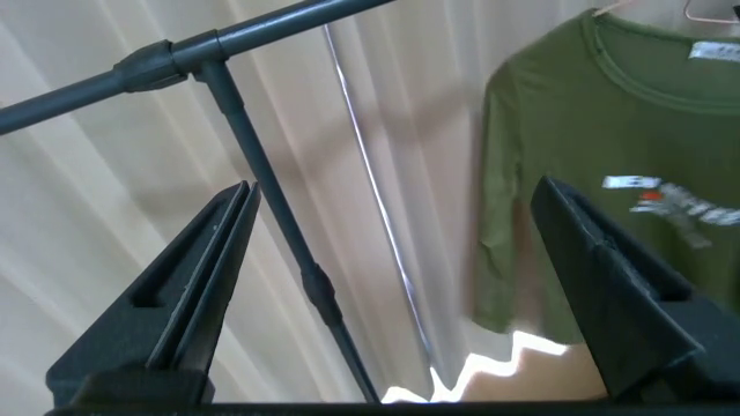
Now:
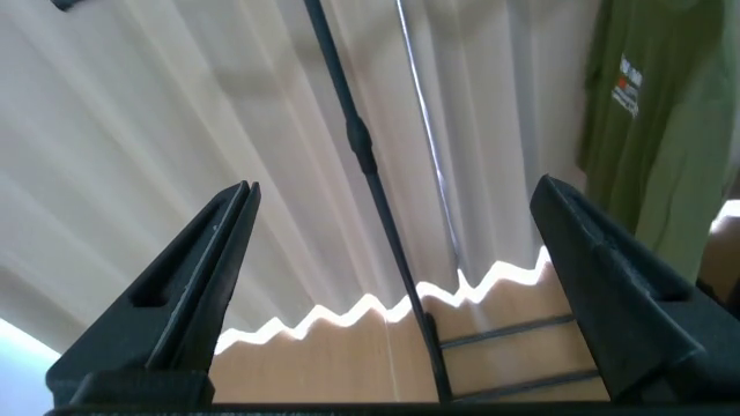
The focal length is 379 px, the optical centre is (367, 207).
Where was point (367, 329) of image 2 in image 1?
out of view
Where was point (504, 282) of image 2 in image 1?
[481, 375]
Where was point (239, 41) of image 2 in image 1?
[165, 160]
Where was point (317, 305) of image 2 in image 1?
out of view
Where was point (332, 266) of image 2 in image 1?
[289, 384]
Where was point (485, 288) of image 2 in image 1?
[461, 385]
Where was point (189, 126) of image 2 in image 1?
[103, 254]
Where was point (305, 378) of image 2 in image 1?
out of view
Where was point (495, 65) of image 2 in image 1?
[459, 169]
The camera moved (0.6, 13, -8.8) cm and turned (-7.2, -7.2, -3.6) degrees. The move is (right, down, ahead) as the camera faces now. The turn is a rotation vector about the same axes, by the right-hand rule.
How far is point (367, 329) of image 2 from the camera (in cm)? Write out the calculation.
Same point in image 1: out of view, so can't triangulate
Depth ≈ 116.5 cm
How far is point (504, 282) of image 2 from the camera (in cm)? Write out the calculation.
Same point in image 1: (481, 375)
Lens distortion: small
Corrected for the turn = (481, 375) rotated by (7.2, 7.2, 3.6) degrees = (519, 335)
Disparity in y = 335 - 282 = 53 px
Pixels from centre = 335 - 207 = 128 px
Depth = (focal length · move down - pixels from centre · move ahead) / disparity = (379 · 13 - 128 · (-8.8)) / 53 = (4927 - (-1126.4)) / 53 = 6053.4 / 53 = 114.2 cm
